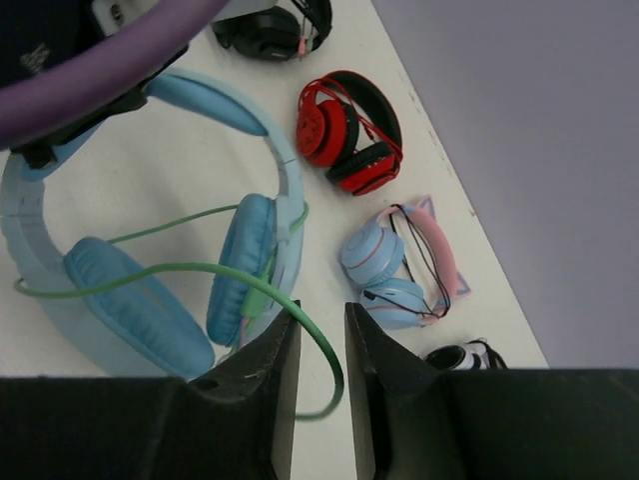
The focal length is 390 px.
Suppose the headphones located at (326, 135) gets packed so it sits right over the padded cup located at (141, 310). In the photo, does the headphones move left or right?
left
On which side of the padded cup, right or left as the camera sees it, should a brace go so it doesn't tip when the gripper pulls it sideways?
right
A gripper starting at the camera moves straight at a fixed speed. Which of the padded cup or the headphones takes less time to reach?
the padded cup
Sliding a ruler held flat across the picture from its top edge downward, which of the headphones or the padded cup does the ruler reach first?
the headphones
